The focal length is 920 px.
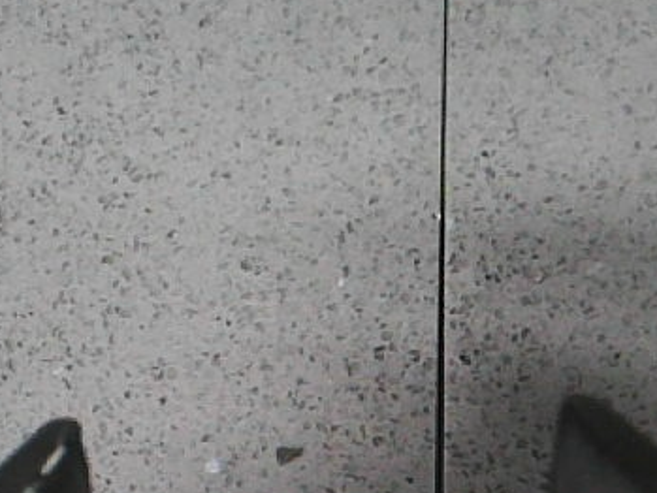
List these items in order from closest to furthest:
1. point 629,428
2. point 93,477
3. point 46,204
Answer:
1. point 629,428
2. point 93,477
3. point 46,204

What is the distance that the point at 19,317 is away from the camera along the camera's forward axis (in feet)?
0.896

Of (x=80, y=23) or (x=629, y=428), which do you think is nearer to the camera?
(x=629, y=428)

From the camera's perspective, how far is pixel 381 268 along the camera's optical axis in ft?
0.879

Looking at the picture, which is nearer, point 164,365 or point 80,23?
point 164,365

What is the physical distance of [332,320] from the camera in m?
0.265

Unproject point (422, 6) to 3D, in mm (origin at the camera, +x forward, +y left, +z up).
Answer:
(287, -29, 75)

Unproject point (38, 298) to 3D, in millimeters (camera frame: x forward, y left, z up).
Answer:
(274, 86, -15)

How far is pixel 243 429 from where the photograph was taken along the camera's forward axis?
10.23 inches

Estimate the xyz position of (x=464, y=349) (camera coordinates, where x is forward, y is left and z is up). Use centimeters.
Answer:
(26.0, -3.8, -2.9)

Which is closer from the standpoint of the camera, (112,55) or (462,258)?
(462,258)

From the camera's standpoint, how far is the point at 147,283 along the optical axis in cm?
27.2

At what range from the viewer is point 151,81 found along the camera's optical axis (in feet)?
0.946

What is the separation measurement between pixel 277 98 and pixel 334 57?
0.072ft

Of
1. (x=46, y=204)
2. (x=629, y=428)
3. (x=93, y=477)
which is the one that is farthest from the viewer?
(x=46, y=204)

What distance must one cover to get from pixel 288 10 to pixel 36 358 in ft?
0.429

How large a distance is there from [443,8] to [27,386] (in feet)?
0.553

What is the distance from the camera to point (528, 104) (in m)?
0.276

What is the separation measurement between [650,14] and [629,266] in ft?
0.257

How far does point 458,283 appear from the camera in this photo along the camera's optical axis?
0.870 ft

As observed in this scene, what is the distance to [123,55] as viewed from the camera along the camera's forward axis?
292 mm

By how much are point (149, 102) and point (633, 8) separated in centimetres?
15.0

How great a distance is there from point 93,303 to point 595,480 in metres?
0.199
